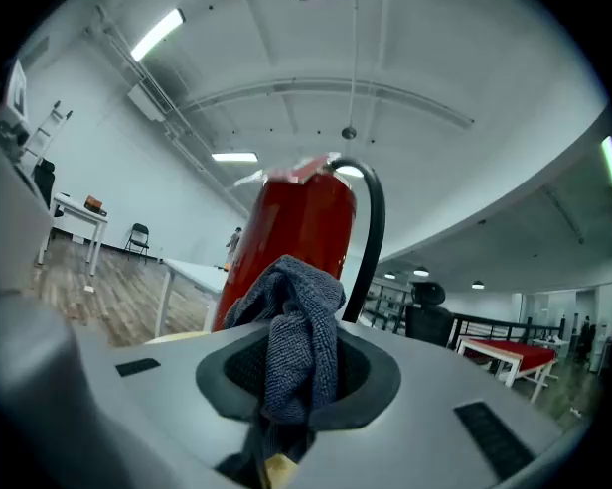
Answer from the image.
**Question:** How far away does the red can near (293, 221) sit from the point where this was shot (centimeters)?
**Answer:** 14.1

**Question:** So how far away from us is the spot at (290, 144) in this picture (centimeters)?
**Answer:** 310.8

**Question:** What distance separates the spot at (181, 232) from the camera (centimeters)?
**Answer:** 363.6

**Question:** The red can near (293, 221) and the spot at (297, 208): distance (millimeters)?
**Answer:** 13

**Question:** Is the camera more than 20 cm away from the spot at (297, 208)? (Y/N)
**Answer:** N.

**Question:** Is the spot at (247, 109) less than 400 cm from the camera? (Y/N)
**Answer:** Y.

